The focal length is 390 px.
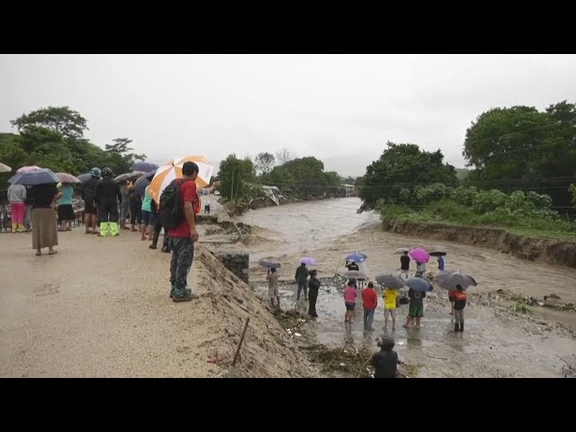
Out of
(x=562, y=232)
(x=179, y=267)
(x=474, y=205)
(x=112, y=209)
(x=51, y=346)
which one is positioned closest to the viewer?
(x=51, y=346)

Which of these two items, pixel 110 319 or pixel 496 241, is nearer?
pixel 110 319

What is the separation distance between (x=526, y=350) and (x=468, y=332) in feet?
4.37

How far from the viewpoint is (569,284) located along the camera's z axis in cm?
1609

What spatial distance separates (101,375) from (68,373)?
0.32m

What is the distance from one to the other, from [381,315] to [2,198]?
12795 mm

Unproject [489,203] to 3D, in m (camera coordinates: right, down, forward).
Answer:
(14.85, -0.90, 28.86)

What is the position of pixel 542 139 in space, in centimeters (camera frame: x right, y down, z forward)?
(2243, -679, 3450)

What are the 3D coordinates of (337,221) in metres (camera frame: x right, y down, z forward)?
(5.73, 0.68, 45.69)

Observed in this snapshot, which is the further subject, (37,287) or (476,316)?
(476,316)

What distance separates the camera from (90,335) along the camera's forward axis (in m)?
4.49

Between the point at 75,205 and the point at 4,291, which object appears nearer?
the point at 4,291

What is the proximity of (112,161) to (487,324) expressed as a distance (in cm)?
4208

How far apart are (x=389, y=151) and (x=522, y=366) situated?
34.6 meters

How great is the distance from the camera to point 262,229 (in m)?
33.7

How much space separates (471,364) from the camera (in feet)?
26.1

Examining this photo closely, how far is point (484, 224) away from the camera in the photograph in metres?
26.9

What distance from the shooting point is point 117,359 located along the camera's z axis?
3.95m

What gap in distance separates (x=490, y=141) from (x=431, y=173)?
8.79 meters

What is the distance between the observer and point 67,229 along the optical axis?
11711 mm

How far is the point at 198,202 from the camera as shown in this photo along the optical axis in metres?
5.68

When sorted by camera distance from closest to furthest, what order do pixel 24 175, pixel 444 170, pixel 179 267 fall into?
pixel 179 267 → pixel 24 175 → pixel 444 170

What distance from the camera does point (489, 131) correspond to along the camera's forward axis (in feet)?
130
